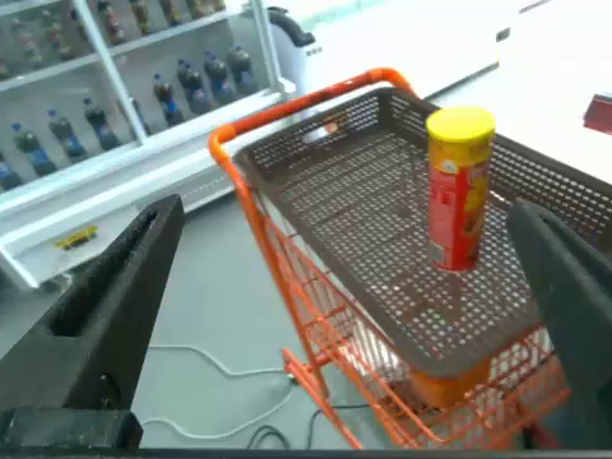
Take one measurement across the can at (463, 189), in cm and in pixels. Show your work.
True size ≈ 6.5 cm
Endpoints: (430, 189), (487, 189)
Apparent size = 487 - 430 = 57 px
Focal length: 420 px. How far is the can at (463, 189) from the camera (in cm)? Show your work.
Distance from the camera = focal length · true size / apparent size = 420 · 6.5 / 57 = 47.9 cm
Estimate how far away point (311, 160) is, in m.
0.76
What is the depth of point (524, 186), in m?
0.60
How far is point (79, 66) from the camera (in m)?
1.51
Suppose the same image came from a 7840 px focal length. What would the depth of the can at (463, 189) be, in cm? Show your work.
Distance from the camera = focal length · true size / apparent size = 7840 · 6.5 / 57 = 894.0 cm
